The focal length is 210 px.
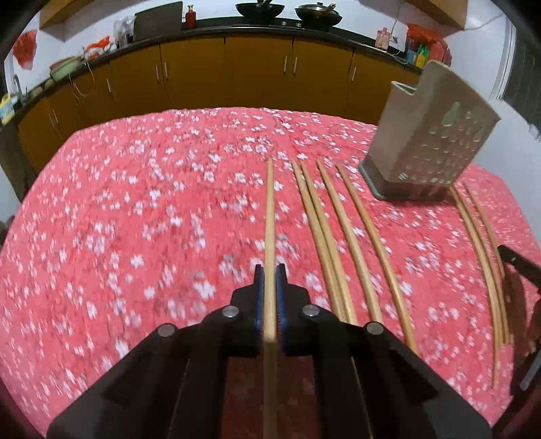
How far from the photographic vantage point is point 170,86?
96.7cm

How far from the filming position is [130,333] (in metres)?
0.095

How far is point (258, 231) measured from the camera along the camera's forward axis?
15.1cm

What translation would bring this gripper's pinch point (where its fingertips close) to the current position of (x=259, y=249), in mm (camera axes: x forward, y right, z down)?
(12, -7, -15)

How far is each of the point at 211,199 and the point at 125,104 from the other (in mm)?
1431

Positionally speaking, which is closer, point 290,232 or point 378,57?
point 290,232

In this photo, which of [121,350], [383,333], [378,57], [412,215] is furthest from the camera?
[378,57]

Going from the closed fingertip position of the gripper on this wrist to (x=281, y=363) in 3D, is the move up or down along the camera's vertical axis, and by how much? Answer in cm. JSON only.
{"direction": "down", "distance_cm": 4.7}

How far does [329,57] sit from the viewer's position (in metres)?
0.914

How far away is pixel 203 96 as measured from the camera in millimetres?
1070

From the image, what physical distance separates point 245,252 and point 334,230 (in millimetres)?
70

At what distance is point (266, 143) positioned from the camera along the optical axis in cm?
22.1

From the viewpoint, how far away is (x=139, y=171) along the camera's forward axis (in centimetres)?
18.1

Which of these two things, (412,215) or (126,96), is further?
(126,96)

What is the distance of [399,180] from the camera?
0.169 meters

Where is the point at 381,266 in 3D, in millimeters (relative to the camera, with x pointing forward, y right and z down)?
(142, 86, 36)

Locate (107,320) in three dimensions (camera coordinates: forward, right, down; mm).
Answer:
(96, -109, 67)

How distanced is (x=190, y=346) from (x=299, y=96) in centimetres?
137.4

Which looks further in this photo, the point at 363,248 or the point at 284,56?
the point at 284,56

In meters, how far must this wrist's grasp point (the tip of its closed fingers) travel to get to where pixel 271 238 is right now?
0.024

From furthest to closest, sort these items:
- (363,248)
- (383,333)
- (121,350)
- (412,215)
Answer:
(412,215) > (363,248) > (121,350) > (383,333)

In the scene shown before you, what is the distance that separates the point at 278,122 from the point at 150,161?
0.543ft

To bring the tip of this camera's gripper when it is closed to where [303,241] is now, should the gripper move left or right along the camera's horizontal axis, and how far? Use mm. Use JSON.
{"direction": "right", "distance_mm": 24}

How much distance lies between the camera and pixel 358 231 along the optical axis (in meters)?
0.160

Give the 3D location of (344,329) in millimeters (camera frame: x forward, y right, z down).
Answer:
(65, 27, 40)

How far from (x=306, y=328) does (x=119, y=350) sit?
118 millimetres

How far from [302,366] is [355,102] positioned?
4.916 ft
